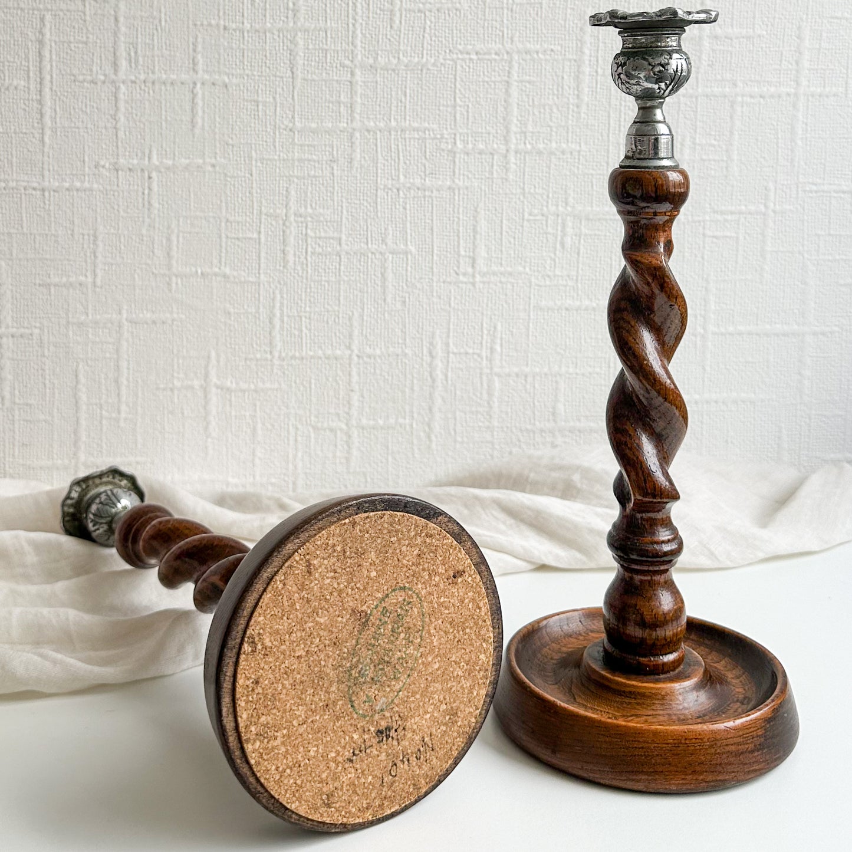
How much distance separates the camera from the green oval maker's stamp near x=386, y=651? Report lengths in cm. Roughly 60 centimetres.
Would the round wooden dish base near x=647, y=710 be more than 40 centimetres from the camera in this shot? Yes.
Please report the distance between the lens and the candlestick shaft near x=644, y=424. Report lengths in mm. Roughly 638 millimetres.
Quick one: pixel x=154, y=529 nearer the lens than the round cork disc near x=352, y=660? No.
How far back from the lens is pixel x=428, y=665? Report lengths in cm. Roughly 61 centimetres.
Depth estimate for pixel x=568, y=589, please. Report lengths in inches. Roughly 33 inches.
